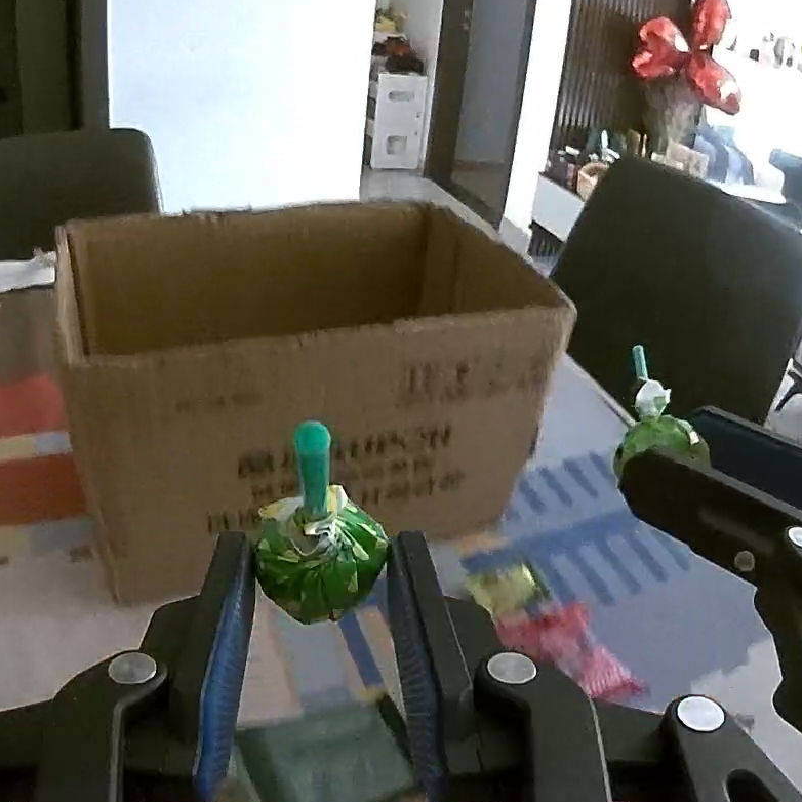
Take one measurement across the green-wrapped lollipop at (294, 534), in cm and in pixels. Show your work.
True span ≈ 2.1 cm
Endpoints: (255, 557), (353, 502)
Apparent span = √((353 − 255)² + (557 − 502)²) = 112 px
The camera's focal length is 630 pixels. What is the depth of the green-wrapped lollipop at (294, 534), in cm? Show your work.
Depth = focal length × true span / apparent span = 630 × 2.1 / 112 = 11.8 cm
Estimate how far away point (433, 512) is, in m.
0.33
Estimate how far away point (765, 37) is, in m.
2.15
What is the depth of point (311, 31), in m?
1.24
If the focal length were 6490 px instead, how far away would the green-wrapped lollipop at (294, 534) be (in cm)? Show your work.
Depth = focal length × true span / apparent span = 6490 × 2.1 / 112 = 121.7 cm
